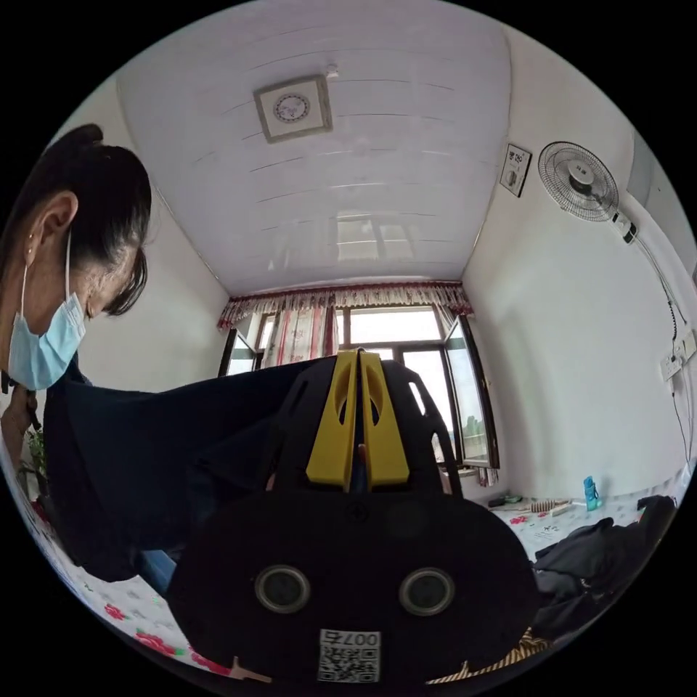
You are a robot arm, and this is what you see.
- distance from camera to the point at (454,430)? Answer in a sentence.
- Along the camera's viewing axis, the point at (454,430) is 2.09 m out.
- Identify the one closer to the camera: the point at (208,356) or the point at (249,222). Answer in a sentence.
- Comparing how far the point at (208,356) and the point at (249,222) are from the camera, the nearer is the point at (249,222).
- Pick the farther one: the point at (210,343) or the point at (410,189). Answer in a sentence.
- Given the point at (210,343) and the point at (410,189), the farther one from the lens is the point at (210,343).
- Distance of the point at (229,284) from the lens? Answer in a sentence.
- Seen from the camera, the point at (229,284) lies at a depth of 2.56 m.
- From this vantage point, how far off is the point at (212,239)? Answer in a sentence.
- Seen from the camera, the point at (212,239) lies at a depth of 1.85 m.
